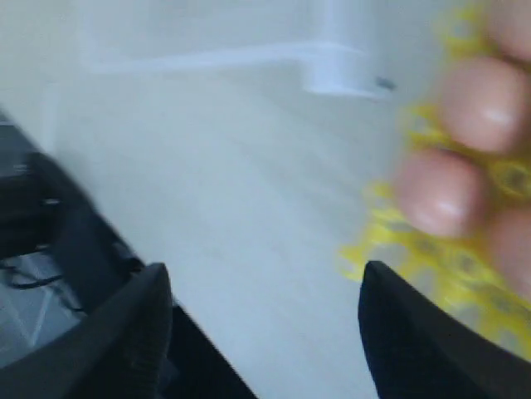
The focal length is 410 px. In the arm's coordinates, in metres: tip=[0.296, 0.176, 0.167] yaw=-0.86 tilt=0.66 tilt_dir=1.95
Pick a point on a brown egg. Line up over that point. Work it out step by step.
Brown egg: pixel (441, 194)
Spot straight below the gripper: (422, 201)
Error right in the image ~ 0.025 m
Error up in the image ~ 0.017 m
Image right, in the arm's axes = (cos(yaw), sin(yaw)) = (cos(-0.86), sin(-0.86)) = (0.652, -0.758)
Image up, in the arm's axes = (-sin(yaw), cos(yaw)) = (0.758, 0.652)
Move = error right * image right + error up * image up = 0.025 * (0.652, -0.758) + 0.017 * (0.758, 0.652) = (0.029, -0.008) m
Target = tip + move = (0.296, 0.176) + (0.029, -0.008) = (0.325, 0.168) m
Distance to move = sqrt(0.029**2 + (-0.008)**2) = 0.030 m
Lined up before the move (within 0.02 m)? 0.030 >= 0.02, so no
